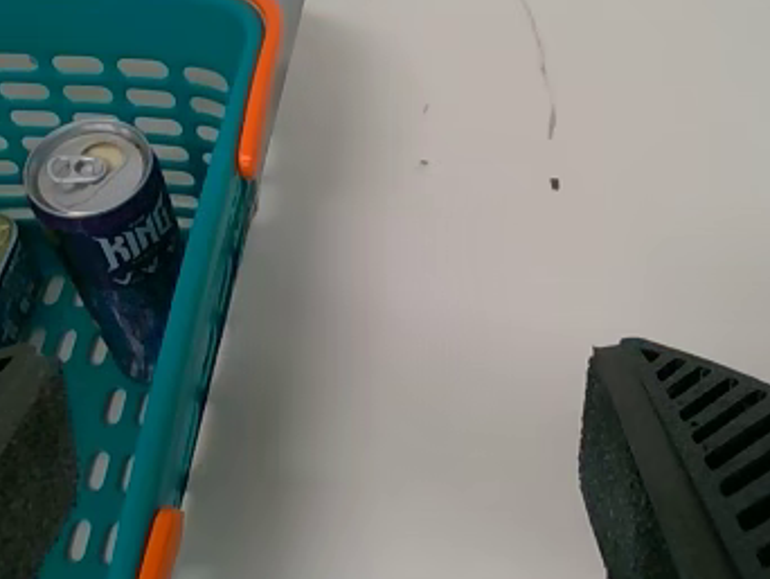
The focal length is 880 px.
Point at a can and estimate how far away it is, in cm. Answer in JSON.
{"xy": [95, 179], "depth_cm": 37.1}
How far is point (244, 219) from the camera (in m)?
0.347
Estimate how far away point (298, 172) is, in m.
0.390
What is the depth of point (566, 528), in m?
0.304
